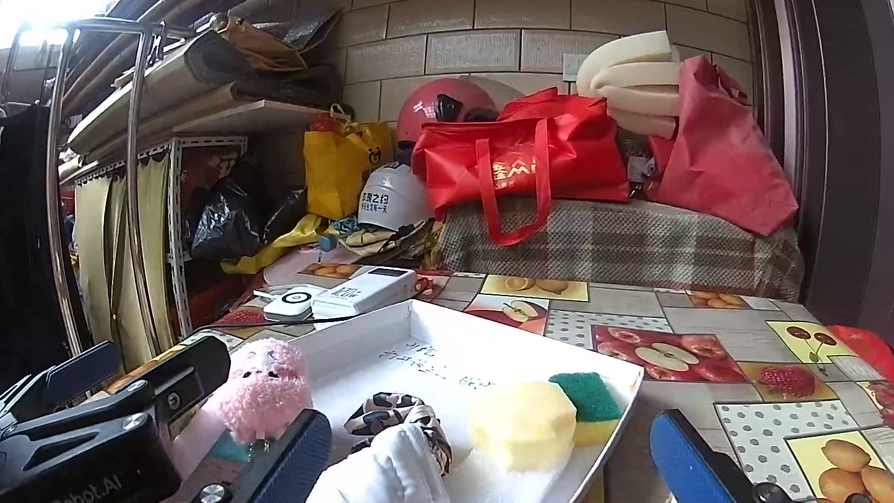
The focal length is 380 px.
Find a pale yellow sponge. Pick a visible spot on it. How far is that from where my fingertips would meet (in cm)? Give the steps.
Where the fingertips would meet: pixel (494, 405), depth ≈ 12.9 cm
Pale yellow sponge: pixel (520, 422), depth ≈ 19.9 cm
Forward = object depth - fingertip depth = 19.9 - 12.9 = 7.0 cm
Right of the fingertips ≈ 1.5 cm
Down from the fingertips ≈ 2.9 cm
Straight-line distance = √(forward² + right² + down²) = √(7.0² + 1.5² + 2.9²) = 7.7 cm
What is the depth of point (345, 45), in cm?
95.4
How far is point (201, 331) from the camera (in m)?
0.366
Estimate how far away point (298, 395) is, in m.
0.190
